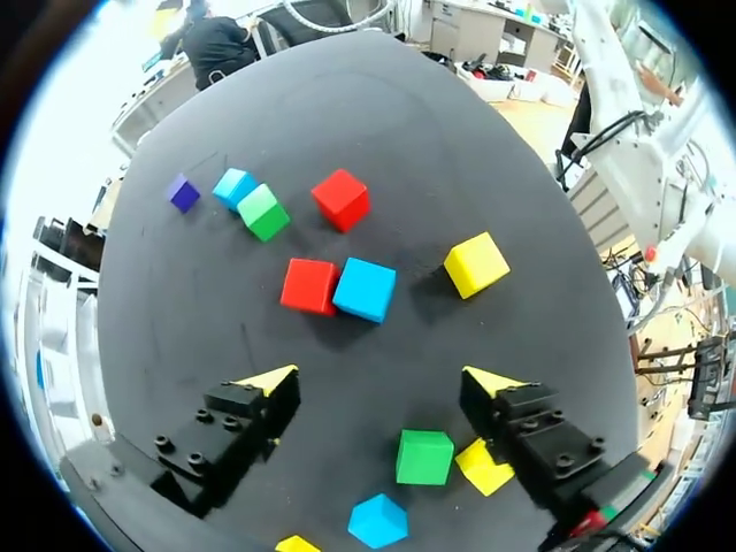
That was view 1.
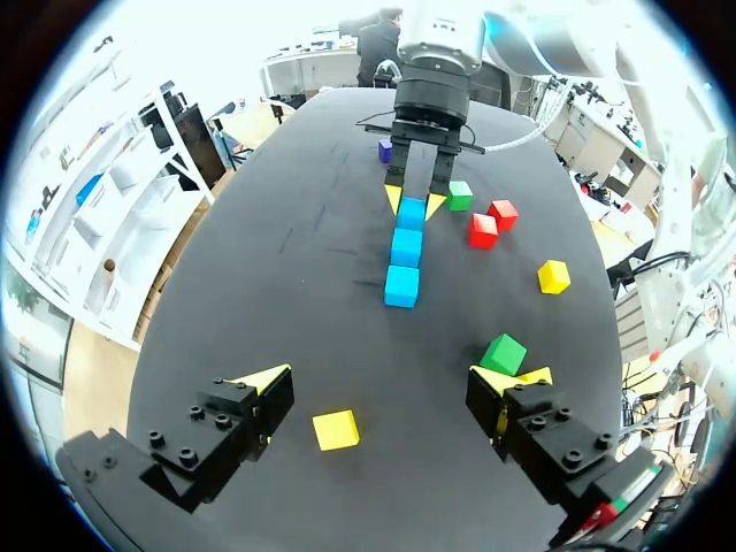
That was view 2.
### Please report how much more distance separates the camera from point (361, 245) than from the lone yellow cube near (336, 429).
12.0 centimetres

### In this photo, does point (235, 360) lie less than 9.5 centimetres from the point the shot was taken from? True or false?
false

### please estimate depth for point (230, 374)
20.8 centimetres

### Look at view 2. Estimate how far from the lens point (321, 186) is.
33.7 centimetres

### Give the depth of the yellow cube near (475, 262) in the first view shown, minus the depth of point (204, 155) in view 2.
-114.7 centimetres

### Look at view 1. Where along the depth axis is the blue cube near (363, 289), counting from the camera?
14.3 centimetres

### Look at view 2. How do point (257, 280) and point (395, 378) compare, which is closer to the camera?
point (395, 378)

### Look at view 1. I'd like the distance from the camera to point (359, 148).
21.3 centimetres

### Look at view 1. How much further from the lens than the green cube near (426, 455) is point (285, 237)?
7.7 centimetres

